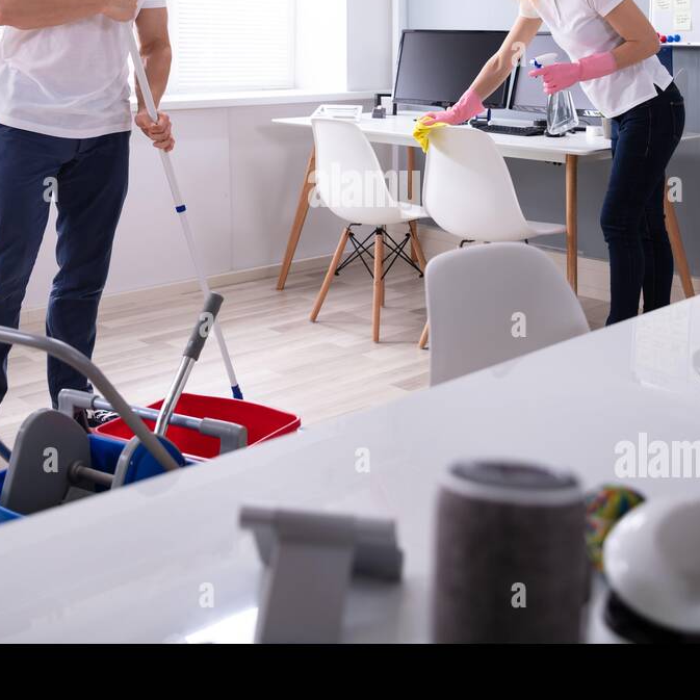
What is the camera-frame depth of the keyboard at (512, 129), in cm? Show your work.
Opposite edges: (474, 127), (544, 129)
Physical span across the line of sight: about 26.4 cm
Apparent span = sqrt((544 - 474)^2 + (129 - 127)^2) = 70 px
Focal length: about 1090 px
Distance from the camera = focal length * physical span / apparent span = 1090 * 26.4 / 70 = 411.1 cm
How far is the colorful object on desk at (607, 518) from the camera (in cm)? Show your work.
Opposite edges: (640, 492), (593, 564)
Physical span across the line of sight: about 5.8 cm
Apparent span = sqrt((640 - 593)^2 + (564 - 492)^2) = 86 px
Distance from the camera = focal length * physical span / apparent span = 1090 * 5.8 / 86 = 73.5 cm
